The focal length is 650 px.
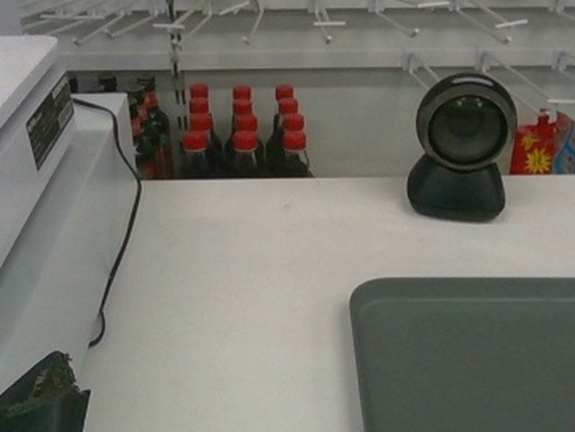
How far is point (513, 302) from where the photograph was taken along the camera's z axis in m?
0.501

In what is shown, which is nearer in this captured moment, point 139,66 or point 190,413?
point 190,413

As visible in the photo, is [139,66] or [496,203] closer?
[496,203]

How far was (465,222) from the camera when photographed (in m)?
0.613

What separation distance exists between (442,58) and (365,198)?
1.640ft

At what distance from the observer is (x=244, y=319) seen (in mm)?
488

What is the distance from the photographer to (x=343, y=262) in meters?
0.557

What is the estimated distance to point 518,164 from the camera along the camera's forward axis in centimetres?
112.6

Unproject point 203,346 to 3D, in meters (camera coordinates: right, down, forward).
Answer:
(-0.061, 0.094, 0.463)

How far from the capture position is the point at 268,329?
18.86 inches

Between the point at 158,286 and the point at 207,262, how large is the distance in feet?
0.167

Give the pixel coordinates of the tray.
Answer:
[526, 416]

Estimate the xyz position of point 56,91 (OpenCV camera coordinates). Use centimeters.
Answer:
(-15.6, -8.4, 43.3)

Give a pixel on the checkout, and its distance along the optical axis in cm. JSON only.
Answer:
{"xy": [238, 305], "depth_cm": 50.4}

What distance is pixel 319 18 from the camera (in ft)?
3.347

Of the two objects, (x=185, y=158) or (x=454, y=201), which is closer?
(x=454, y=201)

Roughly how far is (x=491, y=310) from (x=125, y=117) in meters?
0.359

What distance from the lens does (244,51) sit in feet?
3.396

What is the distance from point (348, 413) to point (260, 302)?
0.131 m
